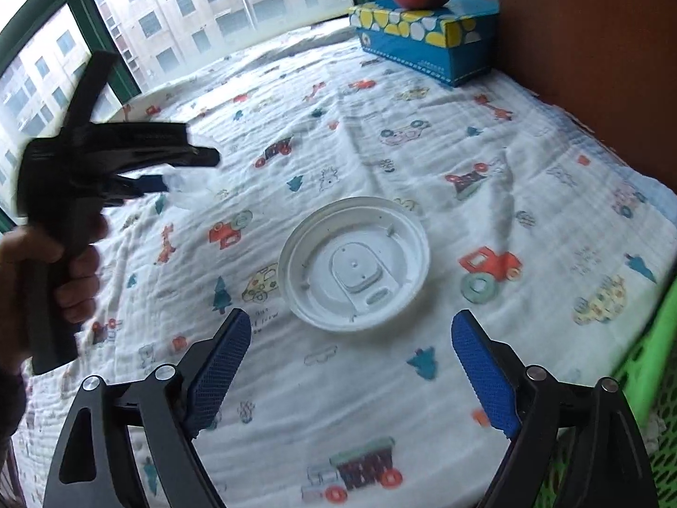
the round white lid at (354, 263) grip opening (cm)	9.9
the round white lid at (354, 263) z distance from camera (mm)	189
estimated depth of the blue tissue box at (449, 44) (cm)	25.1
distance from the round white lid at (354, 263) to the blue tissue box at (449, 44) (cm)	25.4
